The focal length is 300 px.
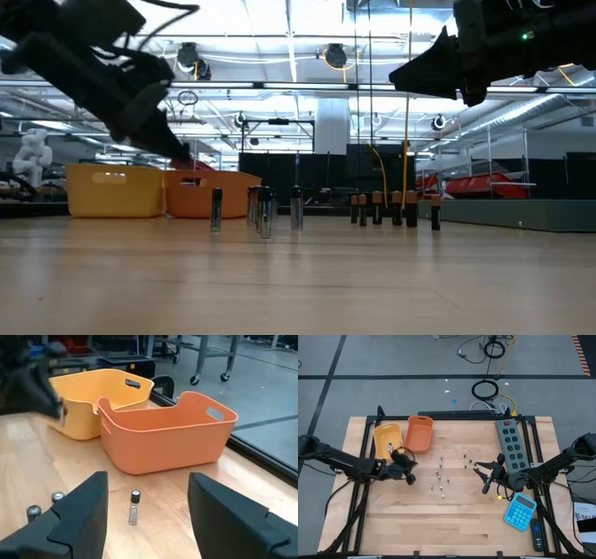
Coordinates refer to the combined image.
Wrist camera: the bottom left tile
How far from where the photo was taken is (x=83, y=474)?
0.432 metres

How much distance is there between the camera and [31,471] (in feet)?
1.381

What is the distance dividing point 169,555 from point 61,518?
27.5cm

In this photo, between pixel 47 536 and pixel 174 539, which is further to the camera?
pixel 174 539

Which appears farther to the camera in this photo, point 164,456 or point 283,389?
point 283,389

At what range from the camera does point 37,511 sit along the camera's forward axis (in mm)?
286

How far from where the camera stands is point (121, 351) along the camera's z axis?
10.666 feet

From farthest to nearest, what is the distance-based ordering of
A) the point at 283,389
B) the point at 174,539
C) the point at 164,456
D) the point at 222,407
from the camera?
the point at 283,389, the point at 222,407, the point at 164,456, the point at 174,539

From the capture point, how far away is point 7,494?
373mm

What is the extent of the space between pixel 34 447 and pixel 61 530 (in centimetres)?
45.1

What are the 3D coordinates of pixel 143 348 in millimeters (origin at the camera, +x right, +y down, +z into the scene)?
(-62, -1110, 3375)

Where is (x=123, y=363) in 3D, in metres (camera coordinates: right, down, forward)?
(-0.219, -0.704, 2.518)

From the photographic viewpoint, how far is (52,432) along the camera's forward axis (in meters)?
0.536

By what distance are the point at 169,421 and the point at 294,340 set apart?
609.8 centimetres

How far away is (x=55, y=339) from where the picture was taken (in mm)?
3084

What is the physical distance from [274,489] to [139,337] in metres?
3.145

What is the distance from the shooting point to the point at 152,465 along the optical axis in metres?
0.446

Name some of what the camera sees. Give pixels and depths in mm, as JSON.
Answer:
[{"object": "batteries", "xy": [134, 507], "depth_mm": 345}]
